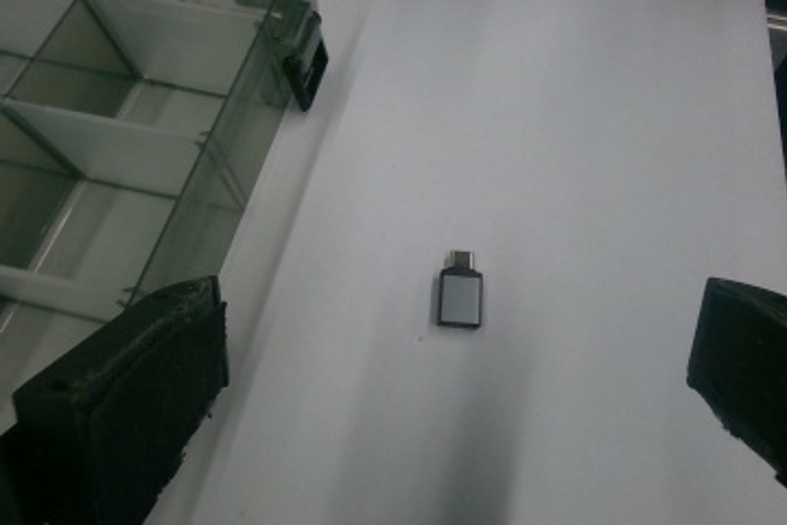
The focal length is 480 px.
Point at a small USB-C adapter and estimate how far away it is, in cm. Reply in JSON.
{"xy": [462, 278], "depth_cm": 16.0}
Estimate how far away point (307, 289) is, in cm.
16.4
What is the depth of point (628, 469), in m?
0.147
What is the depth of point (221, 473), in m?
0.142
